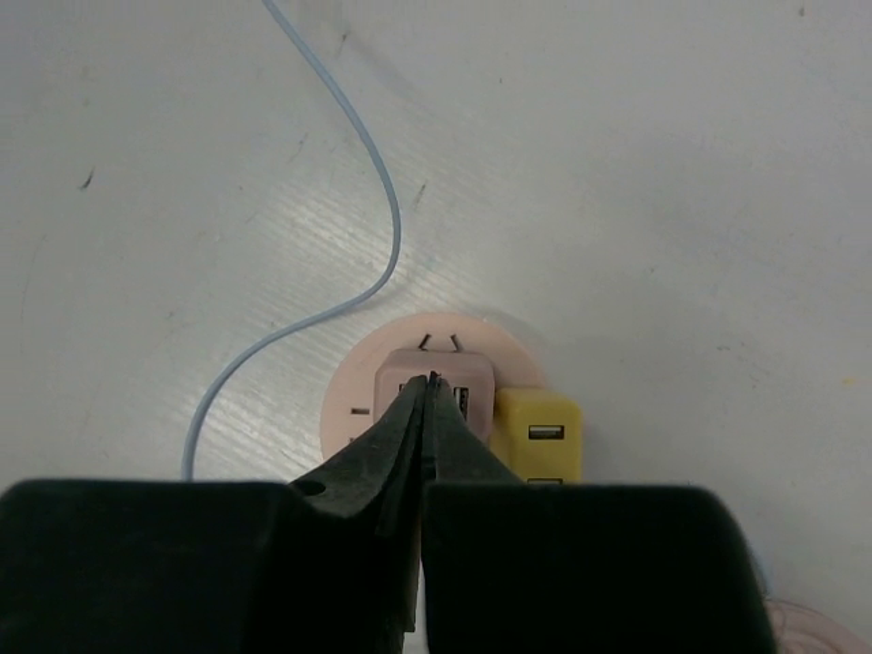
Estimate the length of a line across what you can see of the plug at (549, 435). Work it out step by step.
Real size ≈ 3.2 cm
Endpoints: (491, 435), (581, 435)
Apparent size = 581 − 491 = 90 px
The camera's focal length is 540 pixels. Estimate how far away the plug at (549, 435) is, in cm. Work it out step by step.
Distance from the camera = focal length × real size / apparent size = 540 × 3.2 / 90 = 19.2 cm
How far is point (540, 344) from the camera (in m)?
0.256
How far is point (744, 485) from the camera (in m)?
0.252
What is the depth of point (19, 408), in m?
0.259
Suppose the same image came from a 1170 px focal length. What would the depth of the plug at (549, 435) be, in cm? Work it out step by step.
Distance from the camera = focal length × real size / apparent size = 1170 × 3.2 / 90 = 41.6 cm
